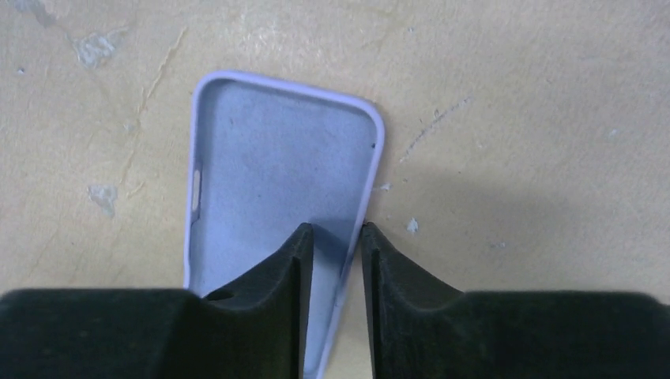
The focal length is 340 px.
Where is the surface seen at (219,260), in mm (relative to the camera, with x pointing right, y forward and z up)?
(-60, 170, -32)

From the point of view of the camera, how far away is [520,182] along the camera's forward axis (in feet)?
0.444

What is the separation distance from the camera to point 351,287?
0.163 metres

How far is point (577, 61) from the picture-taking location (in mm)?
119

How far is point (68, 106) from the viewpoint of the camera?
156 mm

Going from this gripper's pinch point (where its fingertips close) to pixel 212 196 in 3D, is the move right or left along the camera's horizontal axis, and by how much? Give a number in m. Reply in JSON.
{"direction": "left", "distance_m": 0.058}

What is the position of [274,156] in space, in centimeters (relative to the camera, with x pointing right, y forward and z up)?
(-2.9, 14.7, 1.7)

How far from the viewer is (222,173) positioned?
15.4cm

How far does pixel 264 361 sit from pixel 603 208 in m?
0.139

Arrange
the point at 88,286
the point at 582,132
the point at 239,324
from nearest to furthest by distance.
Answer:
1. the point at 239,324
2. the point at 582,132
3. the point at 88,286

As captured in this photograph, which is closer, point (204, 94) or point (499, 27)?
point (499, 27)

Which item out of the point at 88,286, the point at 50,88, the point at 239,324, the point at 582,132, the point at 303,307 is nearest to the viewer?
the point at 239,324

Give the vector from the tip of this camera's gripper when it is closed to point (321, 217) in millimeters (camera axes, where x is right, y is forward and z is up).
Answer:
(-7, 3, 5)

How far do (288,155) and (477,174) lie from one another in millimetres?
78

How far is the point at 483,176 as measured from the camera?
0.449 ft

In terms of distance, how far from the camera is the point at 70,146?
0.534 ft

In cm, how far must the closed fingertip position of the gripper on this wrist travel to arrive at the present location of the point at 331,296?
3.7

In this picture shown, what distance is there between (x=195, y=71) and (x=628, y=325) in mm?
154

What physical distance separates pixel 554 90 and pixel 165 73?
15.3cm

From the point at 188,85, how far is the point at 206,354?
0.433ft

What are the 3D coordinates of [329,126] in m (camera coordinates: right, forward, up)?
(-0.005, 0.139, 0.028)

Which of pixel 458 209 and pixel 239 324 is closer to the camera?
pixel 239 324

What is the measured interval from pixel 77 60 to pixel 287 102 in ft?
0.316

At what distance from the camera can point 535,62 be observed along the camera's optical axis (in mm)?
121

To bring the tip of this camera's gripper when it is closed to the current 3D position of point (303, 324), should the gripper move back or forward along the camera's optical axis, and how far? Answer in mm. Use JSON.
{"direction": "back", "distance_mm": 44}

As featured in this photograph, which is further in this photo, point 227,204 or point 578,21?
point 227,204

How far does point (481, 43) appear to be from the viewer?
12.2 centimetres
